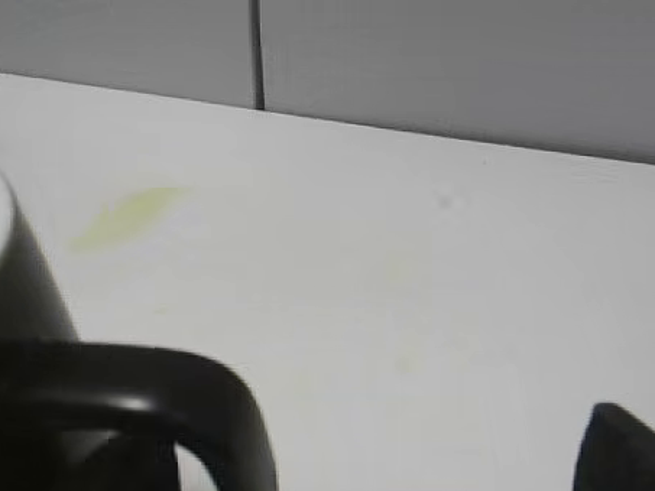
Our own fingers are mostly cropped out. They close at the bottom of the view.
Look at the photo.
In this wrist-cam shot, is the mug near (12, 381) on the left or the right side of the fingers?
left
